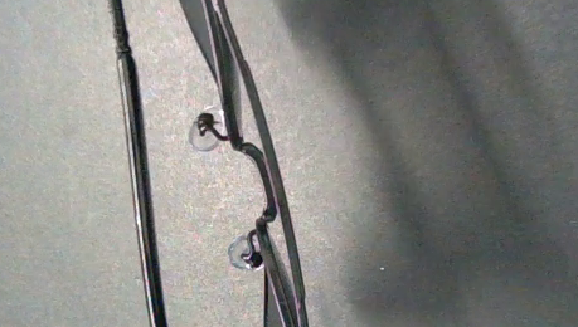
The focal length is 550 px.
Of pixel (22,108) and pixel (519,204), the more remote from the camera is pixel (22,108).
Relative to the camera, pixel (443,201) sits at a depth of 150 millimetres.
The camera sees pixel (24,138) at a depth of 194 millimetres.
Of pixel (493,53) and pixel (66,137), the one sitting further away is pixel (66,137).
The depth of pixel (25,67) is 191 millimetres.
